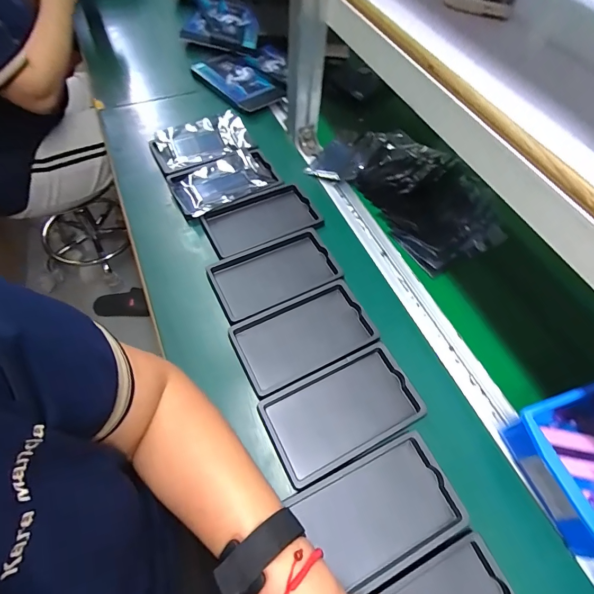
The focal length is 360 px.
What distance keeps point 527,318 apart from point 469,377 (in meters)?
0.186

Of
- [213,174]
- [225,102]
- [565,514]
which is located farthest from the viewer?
[225,102]

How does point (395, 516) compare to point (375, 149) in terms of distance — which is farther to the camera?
point (375, 149)

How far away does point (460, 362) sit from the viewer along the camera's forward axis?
0.438 metres

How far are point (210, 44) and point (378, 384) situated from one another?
29.17 inches

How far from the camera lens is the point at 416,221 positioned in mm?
521

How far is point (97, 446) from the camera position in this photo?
23.5 centimetres

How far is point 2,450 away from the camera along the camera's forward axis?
17.1 centimetres

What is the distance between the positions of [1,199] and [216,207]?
2.153 feet

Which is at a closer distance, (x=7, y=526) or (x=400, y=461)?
(x=7, y=526)

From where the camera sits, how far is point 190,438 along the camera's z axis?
28.9 cm

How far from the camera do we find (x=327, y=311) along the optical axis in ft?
1.468

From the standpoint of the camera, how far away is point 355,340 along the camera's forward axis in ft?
1.388

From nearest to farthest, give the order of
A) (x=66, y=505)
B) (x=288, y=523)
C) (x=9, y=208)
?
(x=66, y=505) → (x=288, y=523) → (x=9, y=208)

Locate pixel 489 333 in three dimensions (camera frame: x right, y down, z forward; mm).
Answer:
(296, 57, 560)

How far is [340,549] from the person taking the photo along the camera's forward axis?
0.350m

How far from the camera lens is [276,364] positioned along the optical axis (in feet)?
1.315

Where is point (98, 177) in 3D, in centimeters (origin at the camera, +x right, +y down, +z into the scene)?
(-49.4, -29.8, 90.5)

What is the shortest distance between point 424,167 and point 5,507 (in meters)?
0.587

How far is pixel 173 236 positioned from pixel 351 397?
32.4 centimetres

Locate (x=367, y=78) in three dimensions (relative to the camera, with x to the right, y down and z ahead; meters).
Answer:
(0.134, -0.419, 0.698)

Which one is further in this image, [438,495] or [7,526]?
[438,495]

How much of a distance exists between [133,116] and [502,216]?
62.7 cm
